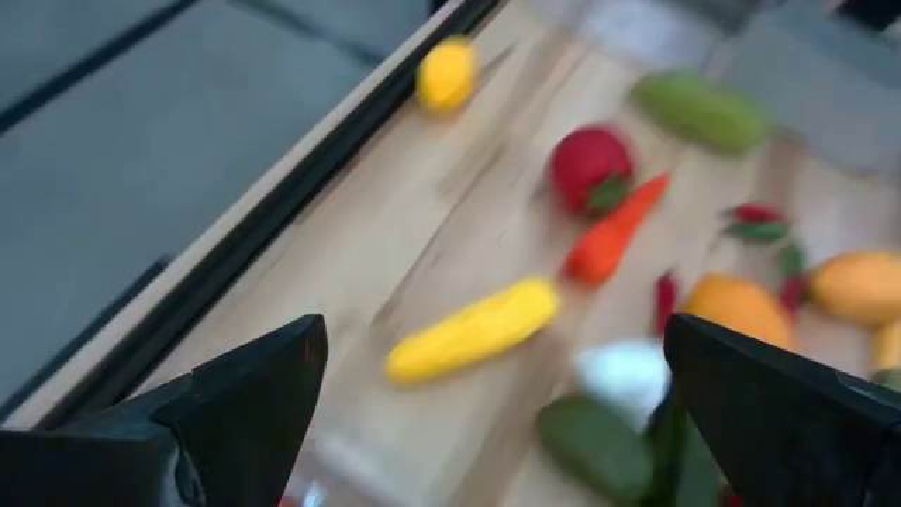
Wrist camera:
If this photo were rotated a quarter turn clockwise, which part would the orange carrot end up in, bottom or top? Format: JSON

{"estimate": "bottom"}

If the robot kept only the left half of the image, would the orange carrot still be visible? Format: JSON

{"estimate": "no"}

